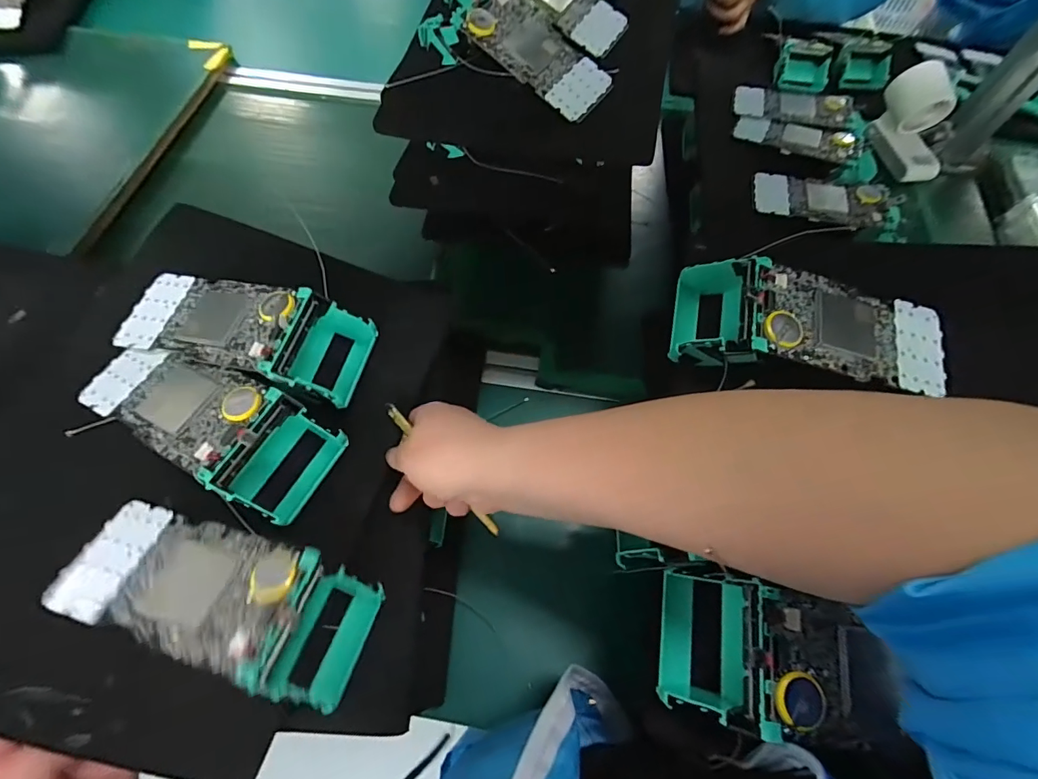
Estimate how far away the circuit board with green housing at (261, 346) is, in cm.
34.6
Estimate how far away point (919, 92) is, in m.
0.564
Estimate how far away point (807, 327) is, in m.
0.287
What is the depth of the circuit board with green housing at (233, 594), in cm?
28.6
